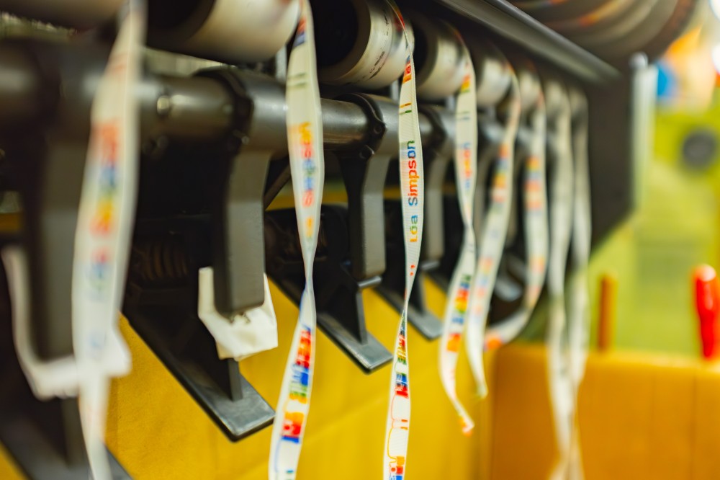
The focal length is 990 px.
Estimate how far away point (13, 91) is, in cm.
38.2
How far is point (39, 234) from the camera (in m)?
0.397
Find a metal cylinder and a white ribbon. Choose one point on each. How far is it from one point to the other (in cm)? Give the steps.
Metal cylinder: pixel (436, 58), depth ≈ 58.5 cm
White ribbon: pixel (468, 238), depth ≈ 59.3 cm
Gap across the image ≈ 10.8 cm
Depth gap = 59.3 − 58.5 = 0.8 cm
Distance = √(gap across the image² + depth gap²) = √(10.8² + 0.8²) = 10.8 cm
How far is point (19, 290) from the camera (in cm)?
40.9
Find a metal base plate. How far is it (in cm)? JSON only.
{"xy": [208, 389], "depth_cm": 49.1}
